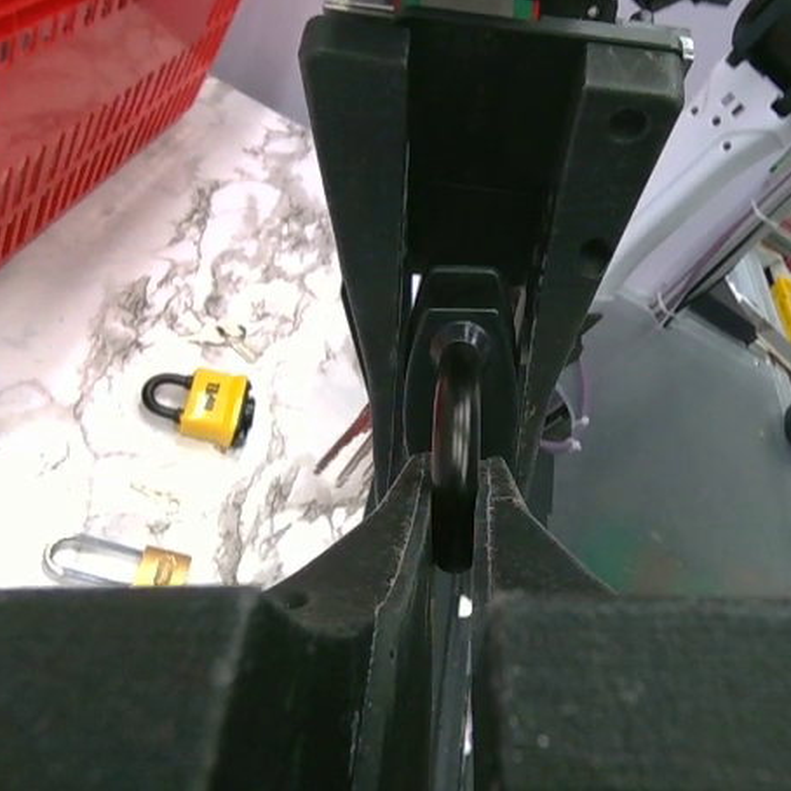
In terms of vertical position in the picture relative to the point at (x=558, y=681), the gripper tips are further up.
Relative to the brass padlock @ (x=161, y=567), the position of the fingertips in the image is higher.
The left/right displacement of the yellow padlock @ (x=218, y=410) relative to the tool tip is 0.171m to the left.
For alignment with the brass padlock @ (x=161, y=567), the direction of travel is left.
